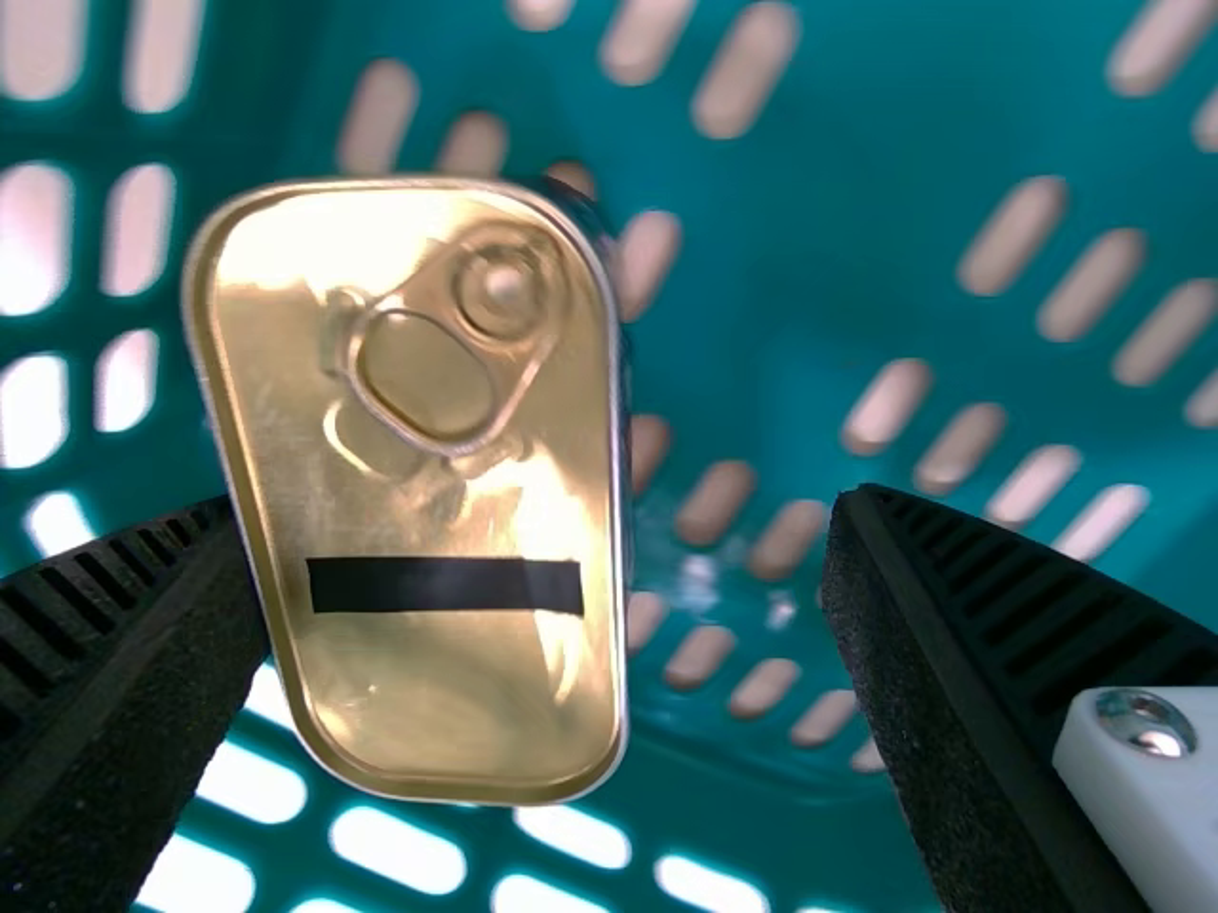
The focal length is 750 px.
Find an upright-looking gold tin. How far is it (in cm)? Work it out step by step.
Location: (419, 495)
Edges: (231, 494), (623, 489)
Span in the image = √((623 - 231)² + (494 - 489)²) = 392 px
Actual span ≈ 5.1 cm
Distance = focal length · actual span / span in the image = 750 · 5.1 / 392 = 9.8 cm
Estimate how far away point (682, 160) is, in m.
0.131
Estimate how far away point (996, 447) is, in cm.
14.8
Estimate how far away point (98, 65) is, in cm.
9.1
